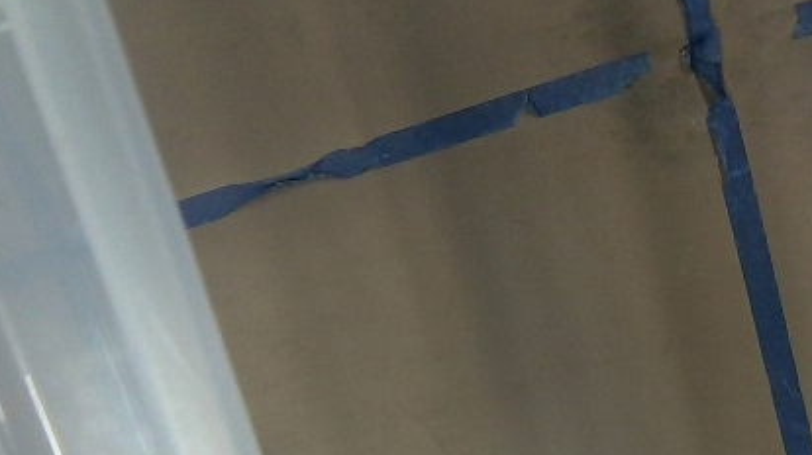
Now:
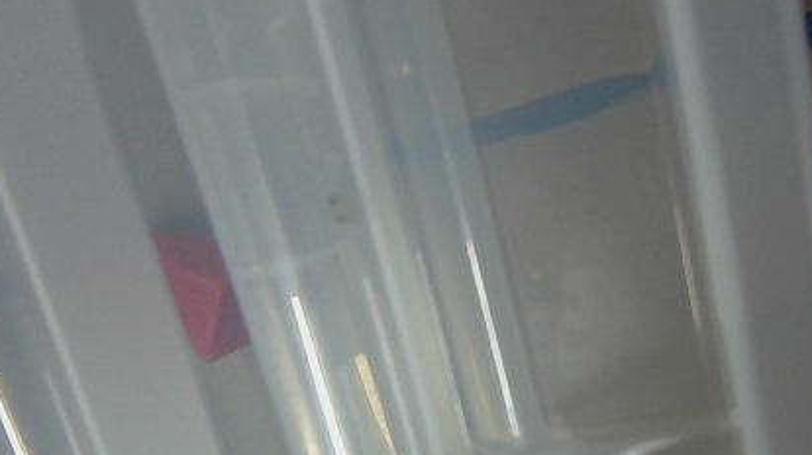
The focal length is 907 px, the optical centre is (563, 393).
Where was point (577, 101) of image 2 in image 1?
[208, 205]
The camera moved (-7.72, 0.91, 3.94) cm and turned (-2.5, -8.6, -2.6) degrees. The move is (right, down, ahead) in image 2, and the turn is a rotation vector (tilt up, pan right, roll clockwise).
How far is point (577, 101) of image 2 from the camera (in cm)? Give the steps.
Same point in image 1: (208, 205)
Lens distortion: small
Without the rotation = (208, 205) rotated by (2.5, 8.6, 2.6) degrees = (364, 160)
Parallax in x = 364 − 577 = -213 px
Pixels from centre = 364 − 563 = -199 px
Depth = (focal length × move right − pixels from centre × move ahead) / parallax = (907 × (-7.72) − (-199) × 3.94) / (-213) = (-7002.04 − (-784.06)) / (-213) = -6217.98 / (-213) = 29.2 cm
